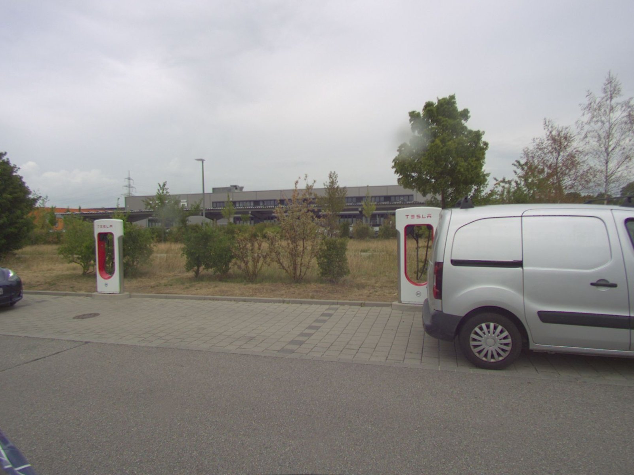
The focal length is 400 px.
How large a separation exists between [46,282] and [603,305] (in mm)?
12934

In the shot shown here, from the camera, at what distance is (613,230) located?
4065mm

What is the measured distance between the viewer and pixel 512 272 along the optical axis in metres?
4.20

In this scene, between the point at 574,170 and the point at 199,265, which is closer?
the point at 199,265

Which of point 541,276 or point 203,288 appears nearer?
point 541,276

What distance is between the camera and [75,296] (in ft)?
30.9

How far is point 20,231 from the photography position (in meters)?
18.3

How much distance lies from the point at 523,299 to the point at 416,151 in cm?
922

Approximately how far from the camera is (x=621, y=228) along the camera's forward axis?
4014 mm

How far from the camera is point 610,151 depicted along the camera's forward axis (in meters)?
23.1

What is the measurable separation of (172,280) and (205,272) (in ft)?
4.19

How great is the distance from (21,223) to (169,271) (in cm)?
1086

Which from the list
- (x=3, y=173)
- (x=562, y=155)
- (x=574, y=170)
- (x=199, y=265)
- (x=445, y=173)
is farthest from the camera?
(x=562, y=155)

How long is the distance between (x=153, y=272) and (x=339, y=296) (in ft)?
23.0

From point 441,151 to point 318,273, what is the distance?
5382mm

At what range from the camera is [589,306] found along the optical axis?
403 centimetres

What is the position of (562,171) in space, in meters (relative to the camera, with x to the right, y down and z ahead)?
(13.01, -3.39, 21.45)

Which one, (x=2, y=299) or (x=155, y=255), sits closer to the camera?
(x=2, y=299)

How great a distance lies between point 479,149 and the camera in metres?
13.1

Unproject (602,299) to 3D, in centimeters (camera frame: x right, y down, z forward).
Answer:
(282, 60, 402)

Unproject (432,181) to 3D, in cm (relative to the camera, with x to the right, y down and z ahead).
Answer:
(370, -175, 1285)

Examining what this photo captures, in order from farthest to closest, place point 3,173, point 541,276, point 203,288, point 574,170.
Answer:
point 574,170, point 3,173, point 203,288, point 541,276

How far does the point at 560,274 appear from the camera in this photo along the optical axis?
412cm
